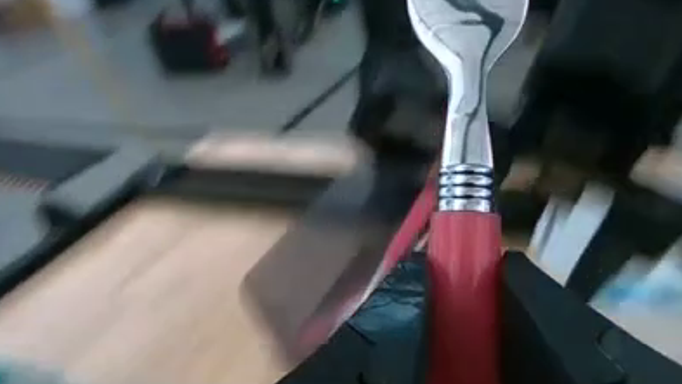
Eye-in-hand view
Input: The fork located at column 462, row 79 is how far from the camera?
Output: 10 cm
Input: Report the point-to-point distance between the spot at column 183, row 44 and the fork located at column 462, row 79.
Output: 433 cm
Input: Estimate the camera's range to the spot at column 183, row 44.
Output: 415 cm
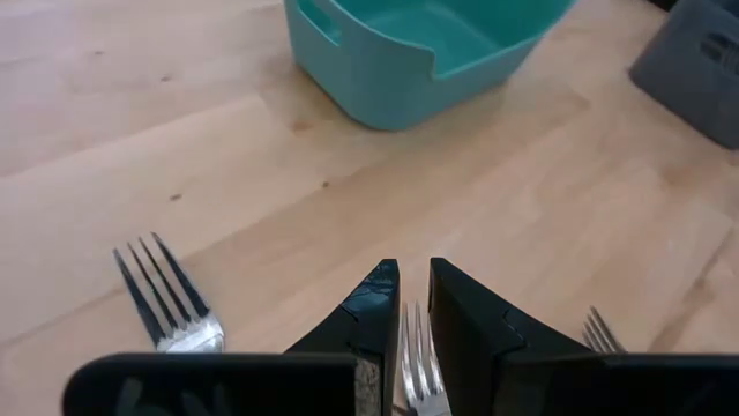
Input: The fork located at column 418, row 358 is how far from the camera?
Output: 18 cm
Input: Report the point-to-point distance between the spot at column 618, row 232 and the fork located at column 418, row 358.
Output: 17 cm
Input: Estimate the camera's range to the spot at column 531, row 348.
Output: 6 cm
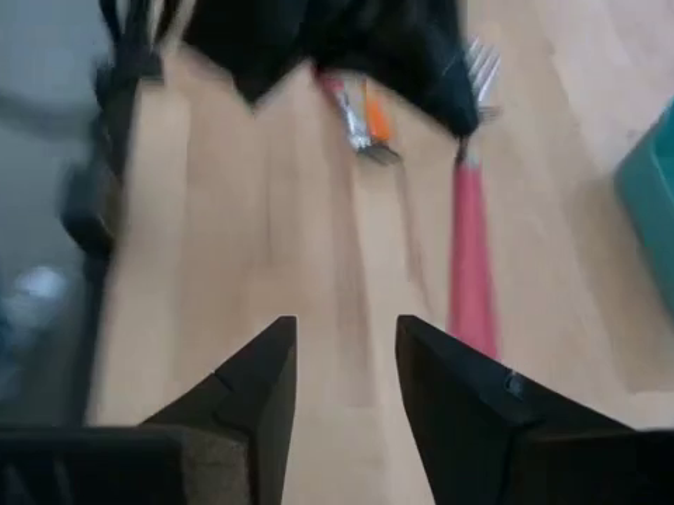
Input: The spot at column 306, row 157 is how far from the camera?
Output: 39 cm
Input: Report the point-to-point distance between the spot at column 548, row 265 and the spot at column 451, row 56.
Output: 24 cm
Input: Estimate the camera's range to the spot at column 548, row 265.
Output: 39 cm
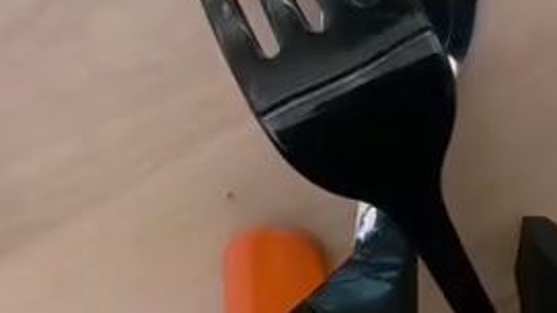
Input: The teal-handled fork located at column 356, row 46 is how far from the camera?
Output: 9 cm
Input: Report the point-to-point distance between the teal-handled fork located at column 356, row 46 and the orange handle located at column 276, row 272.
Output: 4 cm
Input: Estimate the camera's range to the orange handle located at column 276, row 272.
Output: 10 cm
